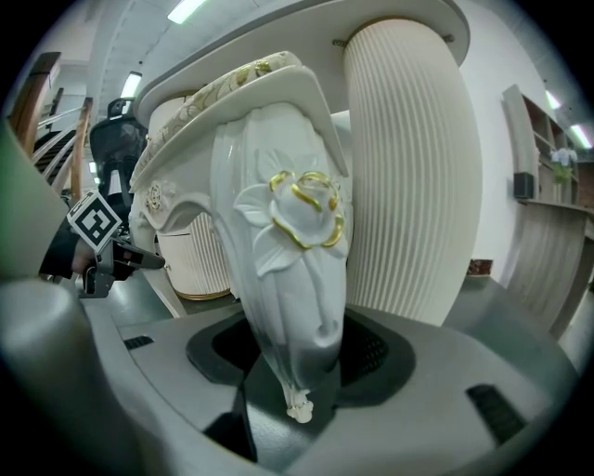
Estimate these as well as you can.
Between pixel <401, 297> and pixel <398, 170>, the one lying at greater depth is pixel <401, 297>.
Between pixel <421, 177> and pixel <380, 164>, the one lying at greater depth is pixel <380, 164>.
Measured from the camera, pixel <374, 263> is 8.8 in away.
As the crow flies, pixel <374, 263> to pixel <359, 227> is 2.7 in.
